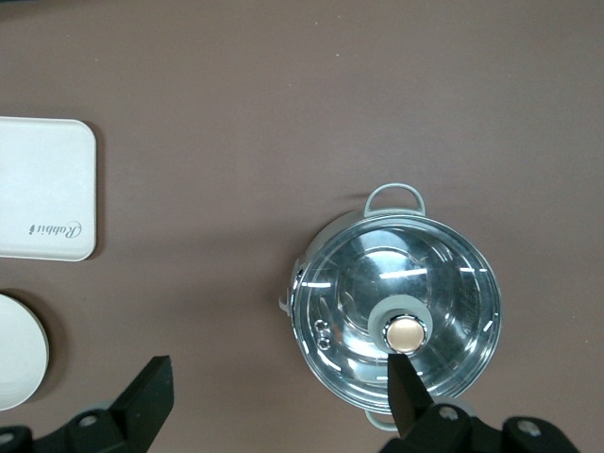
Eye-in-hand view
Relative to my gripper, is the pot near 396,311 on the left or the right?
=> Right!
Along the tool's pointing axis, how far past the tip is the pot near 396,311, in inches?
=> Roughly 8.5 inches.
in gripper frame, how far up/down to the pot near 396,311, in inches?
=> Down by 2.1 inches.
